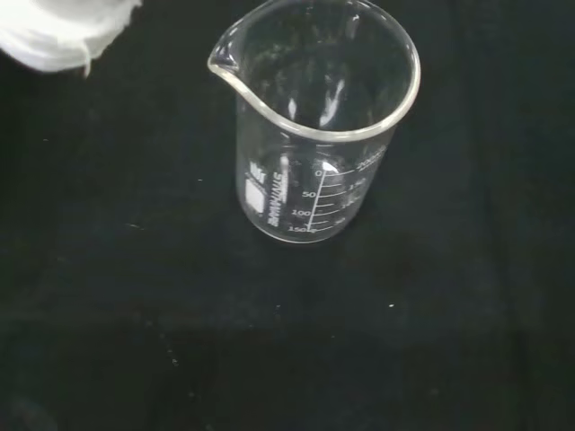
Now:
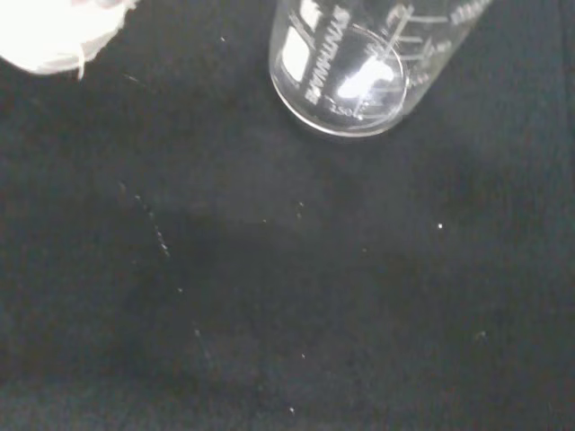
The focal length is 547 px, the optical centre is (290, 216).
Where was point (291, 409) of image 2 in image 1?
out of view
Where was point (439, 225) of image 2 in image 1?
[391, 305]
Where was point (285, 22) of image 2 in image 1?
[243, 175]
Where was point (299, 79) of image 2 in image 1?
[261, 211]
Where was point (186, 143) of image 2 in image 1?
[181, 270]
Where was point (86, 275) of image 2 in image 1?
[117, 392]
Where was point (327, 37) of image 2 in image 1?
[273, 188]
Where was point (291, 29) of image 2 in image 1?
[248, 180]
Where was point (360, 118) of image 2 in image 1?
[313, 231]
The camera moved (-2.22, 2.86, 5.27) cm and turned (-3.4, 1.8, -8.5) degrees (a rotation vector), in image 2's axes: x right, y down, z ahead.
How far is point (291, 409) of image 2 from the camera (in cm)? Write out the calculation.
In image 1: out of view, so can't triangulate
Depth by eye ≈ 17.3 cm
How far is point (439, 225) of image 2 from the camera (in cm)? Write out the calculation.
In image 1: (391, 305)
Lens distortion: small
Without the rotation = (391, 305) rotated by (3.4, -1.8, 8.5) degrees = (361, 284)
Disparity in x = 361 − 439 = -78 px
Pixels from centre = 361 − 290 = 71 px
Depth = (focal length × move right − pixels from centre × move ahead) ÷ disparity = (547 × (-2.22) − 71 × 5.27) ÷ (-78) = (-1214.34 − 374.17) ÷ (-78) = -1588.51 ÷ (-78) = 20.4 cm
